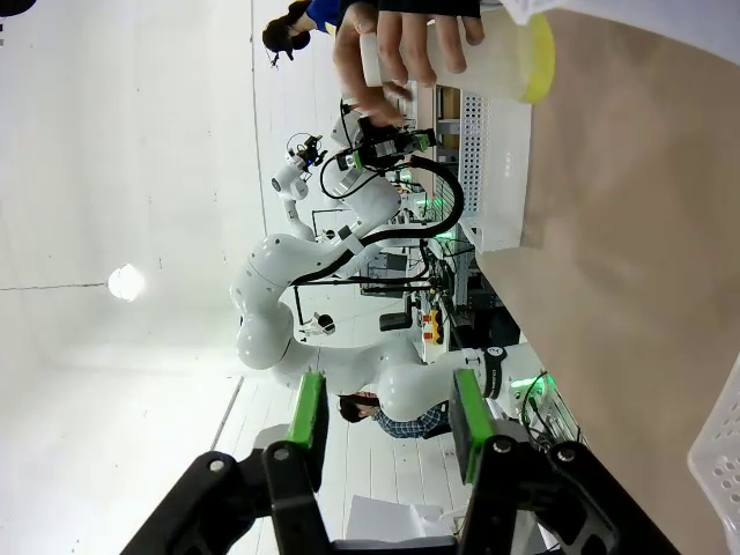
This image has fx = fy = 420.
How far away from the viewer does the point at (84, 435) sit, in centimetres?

About 266.1 centimetres.

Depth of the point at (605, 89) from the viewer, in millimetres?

About 390 millimetres.

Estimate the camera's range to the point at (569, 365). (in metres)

About 0.536 metres.

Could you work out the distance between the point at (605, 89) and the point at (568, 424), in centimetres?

About 68.0 centimetres.

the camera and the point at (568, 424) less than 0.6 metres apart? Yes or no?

No.

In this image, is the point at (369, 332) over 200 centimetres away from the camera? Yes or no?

Yes.

